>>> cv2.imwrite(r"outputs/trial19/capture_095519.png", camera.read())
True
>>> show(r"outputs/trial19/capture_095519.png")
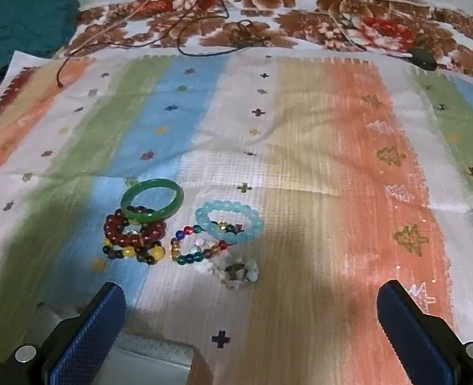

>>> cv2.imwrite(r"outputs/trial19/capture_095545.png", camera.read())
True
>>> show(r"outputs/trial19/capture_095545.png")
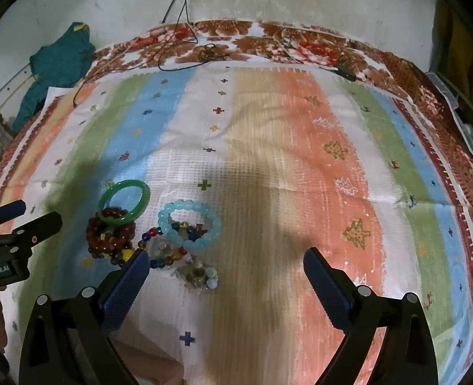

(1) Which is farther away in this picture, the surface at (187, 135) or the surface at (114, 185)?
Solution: The surface at (187, 135).
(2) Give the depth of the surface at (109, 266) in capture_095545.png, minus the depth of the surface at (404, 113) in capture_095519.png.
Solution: -11.2 in.
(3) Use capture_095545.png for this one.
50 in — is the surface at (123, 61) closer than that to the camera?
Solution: Yes.
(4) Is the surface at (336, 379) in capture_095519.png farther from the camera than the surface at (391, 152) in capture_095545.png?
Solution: No.
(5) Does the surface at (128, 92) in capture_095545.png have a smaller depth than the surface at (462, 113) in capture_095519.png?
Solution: Yes.
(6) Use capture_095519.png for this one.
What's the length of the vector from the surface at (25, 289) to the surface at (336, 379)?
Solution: 12.9 in.
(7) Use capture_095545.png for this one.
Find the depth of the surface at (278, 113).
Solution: 12.4 in.
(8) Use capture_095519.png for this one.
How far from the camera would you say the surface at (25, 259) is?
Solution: 12.3 in.
